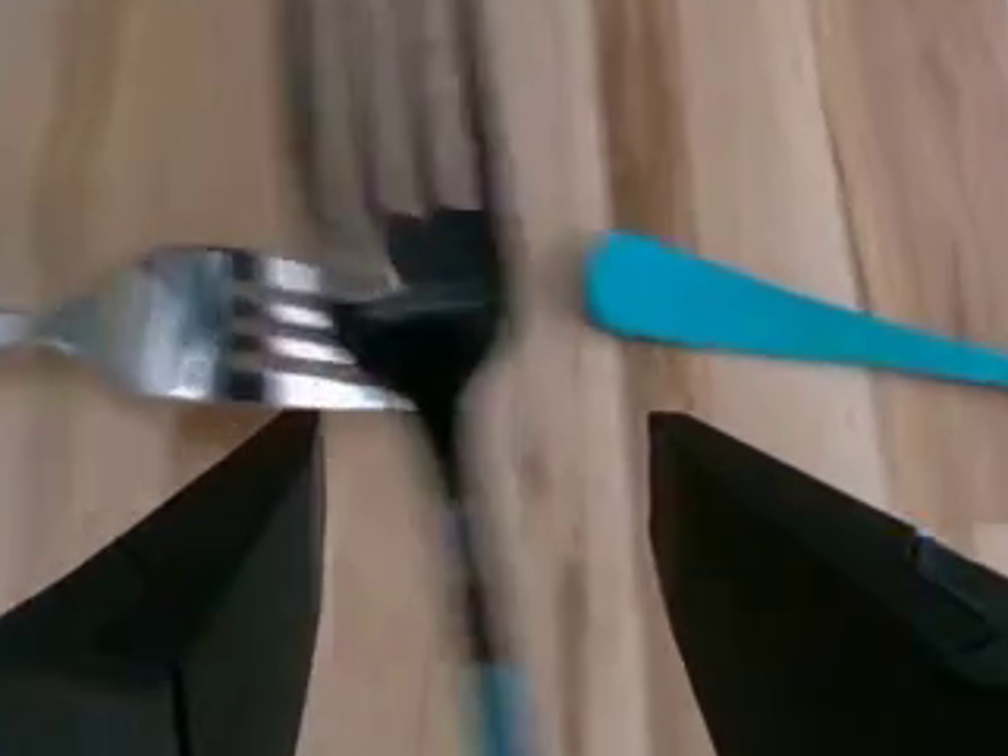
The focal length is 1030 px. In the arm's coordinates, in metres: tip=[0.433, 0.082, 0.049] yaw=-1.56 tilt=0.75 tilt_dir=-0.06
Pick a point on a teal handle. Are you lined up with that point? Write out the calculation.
Teal handle: pixel (667, 299)
Where the gripper would land if lowered vertically: (444, 530)
Error right in the image ≈ 0.037 m
Error up in the image ≈ 0.039 m
Image right, in the arm's axes = (cos(yaw), sin(yaw)) = (cos(-1.56), sin(-1.56)) = (0.011, -1.000)
Image up, in the arm's axes = (-sin(yaw), cos(yaw)) = (1.000, 0.011)
Move = error right × image right + error up × image up = 0.037 × (0.011, -1.000) + 0.039 × (1.000, 0.011) = (0.039, -0.037) m
Target = tip + move = (0.433, 0.082) + (0.039, -0.037) = (0.472, 0.045) m
Distance to move = √(0.039² + (-0.037)²) = 0.054 m
Lined up (within 0.02 m)? 0.054 ≥ 0.02, so no
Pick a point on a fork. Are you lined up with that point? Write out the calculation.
Fork: pixel (205, 324)
Where the gripper would land if lowered vertically: (444, 530)
Error right in the image ≈ -0.040 m
Error up in the image ≈ 0.030 m
Image right, in the arm's axes = (cos(yaw), sin(yaw)) = (cos(-1.56), sin(-1.56)) = (0.011, -1.000)
Image up, in the arm's axes = (-sin(yaw), cos(yaw)) = (1.000, 0.011)
Move = error right × image right + error up × image up = -0.040 × (0.011, -1.000) + 0.030 × (1.000, 0.011) = (0.030, 0.040) m
Target = tip + move = (0.433, 0.082) + (0.030, 0.040) = (0.463, 0.122) m
Distance to move = √(0.030² + 0.040²) = 0.050 m
Lined up (within 0.02 m)? 0.050 ≥ 0.02, so no
